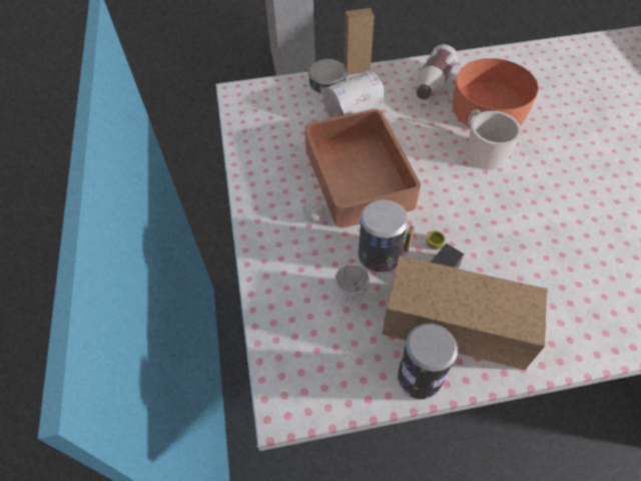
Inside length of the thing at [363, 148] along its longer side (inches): 8.1
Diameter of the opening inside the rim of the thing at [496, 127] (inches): 3.2
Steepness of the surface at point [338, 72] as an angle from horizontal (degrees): 1
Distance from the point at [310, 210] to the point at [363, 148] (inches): 8.1
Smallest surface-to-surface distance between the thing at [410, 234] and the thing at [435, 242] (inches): 1.0
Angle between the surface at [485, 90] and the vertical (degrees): 90
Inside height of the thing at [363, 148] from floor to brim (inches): 2.0
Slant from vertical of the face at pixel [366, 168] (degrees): 90
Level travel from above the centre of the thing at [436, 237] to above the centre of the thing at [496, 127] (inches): 9.6
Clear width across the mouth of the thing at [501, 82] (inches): 6.3
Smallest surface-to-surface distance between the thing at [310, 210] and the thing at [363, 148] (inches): 0.5
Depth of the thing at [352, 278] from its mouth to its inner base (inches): 1.9
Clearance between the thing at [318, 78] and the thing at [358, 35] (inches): 0.3
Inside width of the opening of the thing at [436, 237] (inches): 1.0
